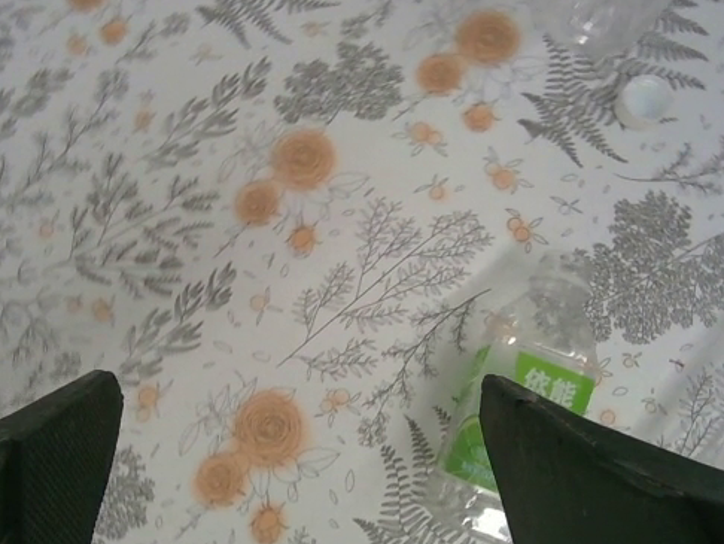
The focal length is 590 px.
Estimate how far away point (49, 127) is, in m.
0.394
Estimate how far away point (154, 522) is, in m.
0.350
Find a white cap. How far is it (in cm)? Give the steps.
Pixel: (644, 102)
Edge pixels: (622, 123), (664, 81)
Size in pixels = √((664 − 622)² + (123 − 81)²) = 59 px
Physical size ≈ 3.5 cm
Depth = focal length × physical size / size in pixels = 590 × 3.5 / 59 = 35.0 cm
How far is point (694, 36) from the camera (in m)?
0.375
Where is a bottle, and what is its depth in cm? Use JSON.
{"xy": [541, 358], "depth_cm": 29.7}
